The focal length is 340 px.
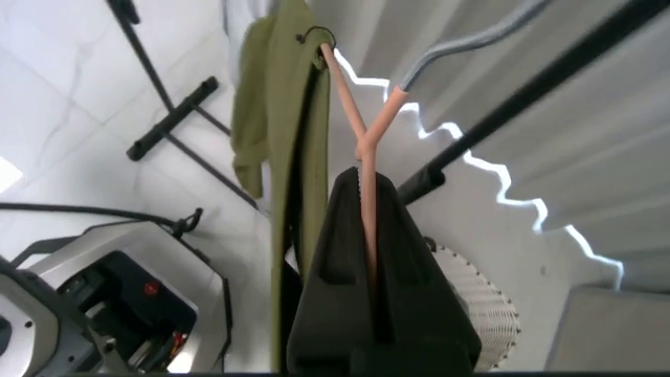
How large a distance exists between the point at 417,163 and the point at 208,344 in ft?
3.19

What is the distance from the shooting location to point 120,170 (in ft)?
3.74

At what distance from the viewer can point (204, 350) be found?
2.585 feet

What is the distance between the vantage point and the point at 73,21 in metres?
1.26

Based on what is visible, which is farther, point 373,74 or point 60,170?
point 373,74

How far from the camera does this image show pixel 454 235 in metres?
1.32

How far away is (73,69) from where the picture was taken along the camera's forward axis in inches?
47.54

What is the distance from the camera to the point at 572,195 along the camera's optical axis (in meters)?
1.19

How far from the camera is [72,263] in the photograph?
0.78 metres

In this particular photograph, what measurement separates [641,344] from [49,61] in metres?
2.17

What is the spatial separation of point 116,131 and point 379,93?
1.00 meters

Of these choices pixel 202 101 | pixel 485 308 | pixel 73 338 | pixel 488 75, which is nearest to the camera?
pixel 73 338

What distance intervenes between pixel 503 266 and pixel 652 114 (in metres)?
0.70

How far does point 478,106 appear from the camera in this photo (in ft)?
3.76

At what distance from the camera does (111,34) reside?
1269 mm

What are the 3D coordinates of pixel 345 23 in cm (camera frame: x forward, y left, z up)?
(125.6, -5.2, 61.8)

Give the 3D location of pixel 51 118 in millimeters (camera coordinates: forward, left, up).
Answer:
(1142, 950, 242)

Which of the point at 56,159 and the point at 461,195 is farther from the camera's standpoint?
the point at 461,195

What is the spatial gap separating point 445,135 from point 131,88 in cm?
120.8

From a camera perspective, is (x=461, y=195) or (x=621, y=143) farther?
(x=461, y=195)

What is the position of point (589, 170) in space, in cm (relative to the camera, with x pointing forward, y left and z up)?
(105.4, -80.9, 6.3)

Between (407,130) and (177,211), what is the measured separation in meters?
0.93

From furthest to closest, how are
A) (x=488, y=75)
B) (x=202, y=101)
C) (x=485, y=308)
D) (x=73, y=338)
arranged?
(x=202, y=101) → (x=488, y=75) → (x=485, y=308) → (x=73, y=338)
